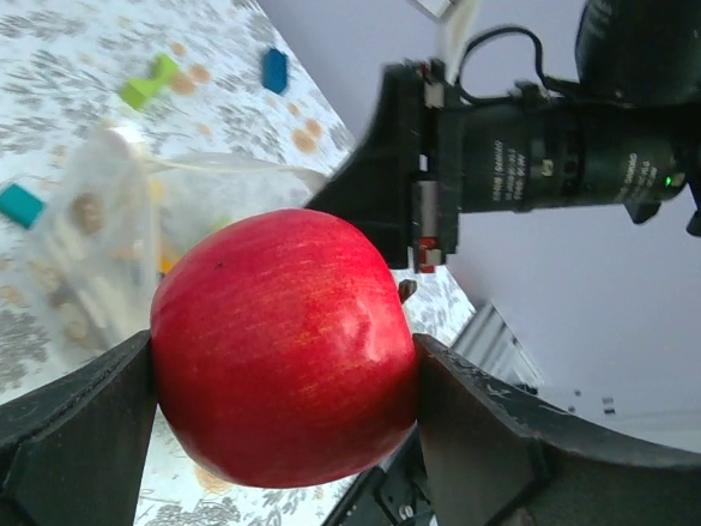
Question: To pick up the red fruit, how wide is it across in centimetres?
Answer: 7 centimeters

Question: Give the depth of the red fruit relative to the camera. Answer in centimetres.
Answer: 12 centimeters

